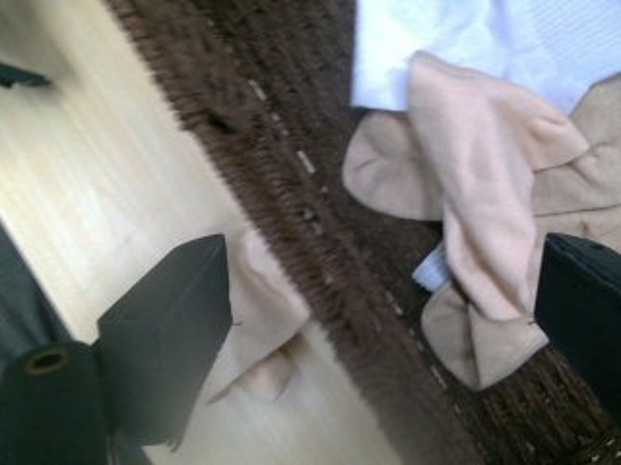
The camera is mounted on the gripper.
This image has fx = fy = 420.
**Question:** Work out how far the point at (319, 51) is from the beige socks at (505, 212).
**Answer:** Approximately 14.4 centimeters.

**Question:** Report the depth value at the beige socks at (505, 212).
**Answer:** Approximately 18.3 centimeters.

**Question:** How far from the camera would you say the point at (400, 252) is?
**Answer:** Approximately 24.1 centimeters.

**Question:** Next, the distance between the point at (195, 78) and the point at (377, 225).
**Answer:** Approximately 12.6 centimeters.

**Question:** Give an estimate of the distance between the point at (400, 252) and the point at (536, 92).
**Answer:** Approximately 11.1 centimeters.

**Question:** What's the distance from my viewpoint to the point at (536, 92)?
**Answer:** Approximately 20.6 centimeters.

